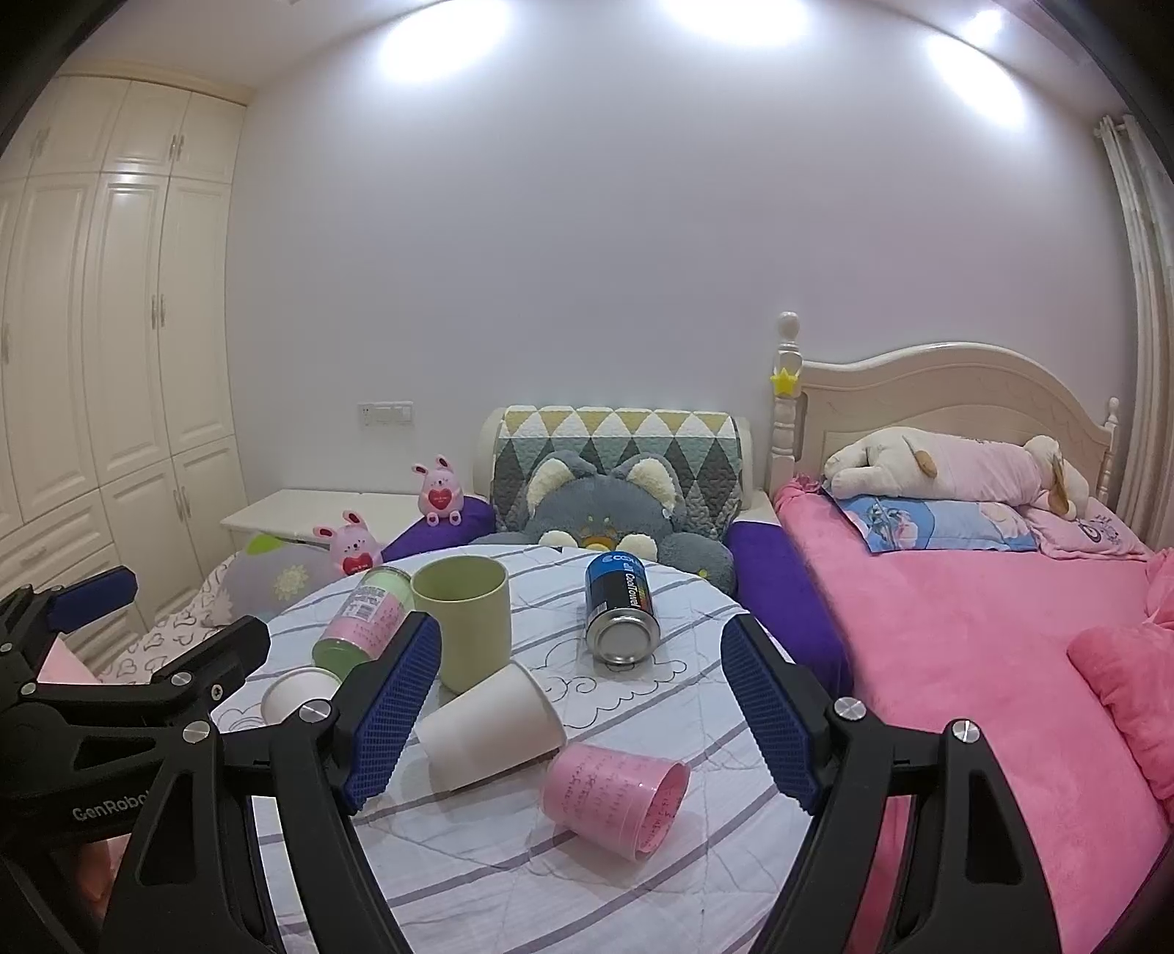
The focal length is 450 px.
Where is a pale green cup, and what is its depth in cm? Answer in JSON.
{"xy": [467, 643], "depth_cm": 32.4}
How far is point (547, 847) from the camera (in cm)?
21.4
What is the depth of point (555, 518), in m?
1.069
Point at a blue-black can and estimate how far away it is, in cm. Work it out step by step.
Location: (621, 624)
Edge pixels: (587, 607), (652, 607)
Size in pixels = 652 - 587 = 65 px
Real size ≈ 5.8 cm
Depth = focal length · real size / size in pixels = 450 · 5.8 / 65 = 40.2 cm
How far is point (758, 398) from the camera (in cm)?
122.1
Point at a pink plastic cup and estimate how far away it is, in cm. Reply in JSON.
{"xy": [621, 800], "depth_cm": 20.1}
